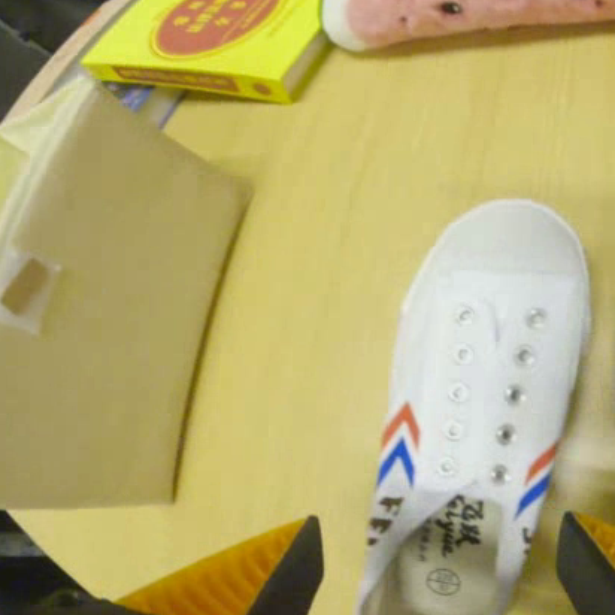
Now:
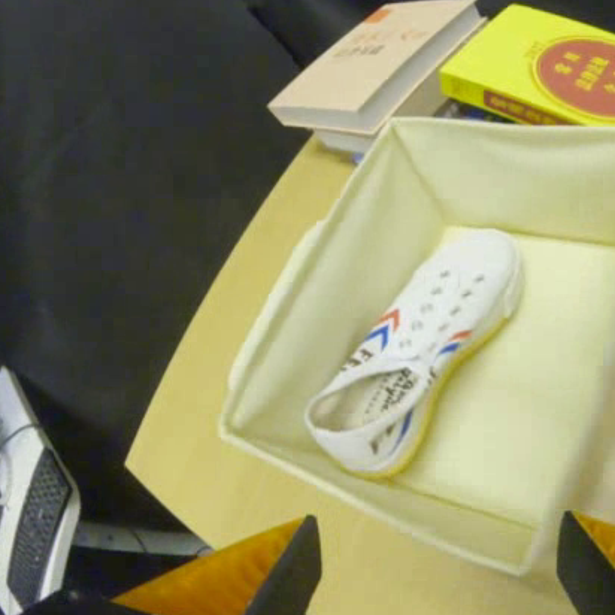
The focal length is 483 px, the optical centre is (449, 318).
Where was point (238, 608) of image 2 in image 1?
on the gripper
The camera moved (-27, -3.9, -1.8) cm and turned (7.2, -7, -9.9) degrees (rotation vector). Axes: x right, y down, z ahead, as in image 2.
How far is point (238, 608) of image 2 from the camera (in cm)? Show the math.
Match in image 1: it moves with the camera, so can't triangulate
Depth ≈ 8.0 cm
